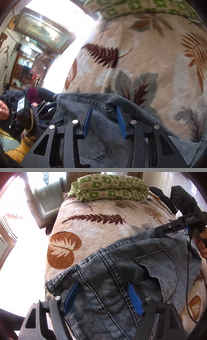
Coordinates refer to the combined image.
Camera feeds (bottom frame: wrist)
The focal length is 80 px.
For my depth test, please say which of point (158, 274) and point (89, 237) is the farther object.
point (89, 237)
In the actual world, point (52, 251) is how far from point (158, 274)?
0.252 m
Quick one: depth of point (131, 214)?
0.265 m
